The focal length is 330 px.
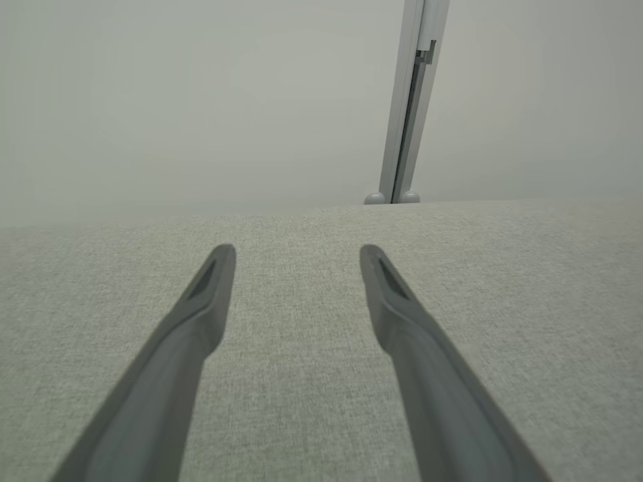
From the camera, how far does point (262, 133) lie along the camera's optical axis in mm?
557

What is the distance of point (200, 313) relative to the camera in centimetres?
7.4

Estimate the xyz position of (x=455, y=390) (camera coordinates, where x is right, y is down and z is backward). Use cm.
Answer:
(2.5, 2.8, -6.2)

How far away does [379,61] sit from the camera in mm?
517

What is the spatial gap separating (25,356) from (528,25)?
0.727 metres

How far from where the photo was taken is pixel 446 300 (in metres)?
0.209

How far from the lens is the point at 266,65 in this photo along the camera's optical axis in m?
0.499

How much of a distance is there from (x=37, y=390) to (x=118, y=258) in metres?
0.116

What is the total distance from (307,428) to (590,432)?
12.2 cm

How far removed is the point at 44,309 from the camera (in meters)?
0.197

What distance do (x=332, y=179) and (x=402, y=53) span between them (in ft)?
0.780

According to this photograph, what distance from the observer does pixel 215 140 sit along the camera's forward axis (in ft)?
1.817

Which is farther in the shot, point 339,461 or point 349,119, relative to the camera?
point 349,119

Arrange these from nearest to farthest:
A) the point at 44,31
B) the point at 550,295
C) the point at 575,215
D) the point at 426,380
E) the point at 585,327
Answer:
the point at 426,380 < the point at 585,327 < the point at 550,295 < the point at 575,215 < the point at 44,31

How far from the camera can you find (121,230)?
29.3 cm

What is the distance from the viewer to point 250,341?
0.590ft

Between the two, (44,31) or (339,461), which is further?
(44,31)

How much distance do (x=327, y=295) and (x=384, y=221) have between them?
12.3cm

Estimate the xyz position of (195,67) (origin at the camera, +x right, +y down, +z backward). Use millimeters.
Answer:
(-196, -271, -488)

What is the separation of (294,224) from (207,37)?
14.32 inches

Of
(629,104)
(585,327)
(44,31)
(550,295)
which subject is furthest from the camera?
(629,104)

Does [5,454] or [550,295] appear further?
[550,295]

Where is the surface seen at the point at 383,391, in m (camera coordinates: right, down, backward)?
(0.029, 0.071, -0.157)
